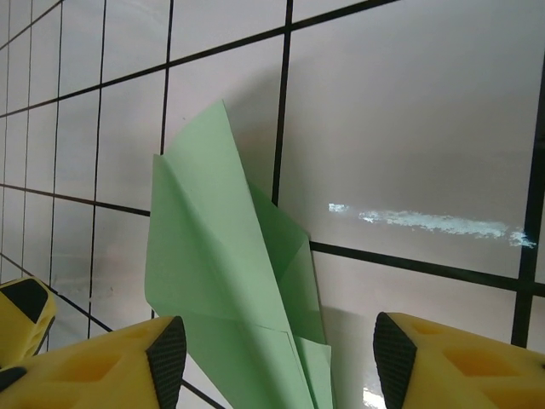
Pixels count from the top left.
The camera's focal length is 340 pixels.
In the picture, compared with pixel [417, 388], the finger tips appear higher.
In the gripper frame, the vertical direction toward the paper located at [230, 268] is down.
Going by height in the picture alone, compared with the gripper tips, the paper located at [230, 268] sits higher.
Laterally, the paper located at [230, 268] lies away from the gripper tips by 2.2cm left.
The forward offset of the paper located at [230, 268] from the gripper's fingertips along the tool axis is 6.3cm.
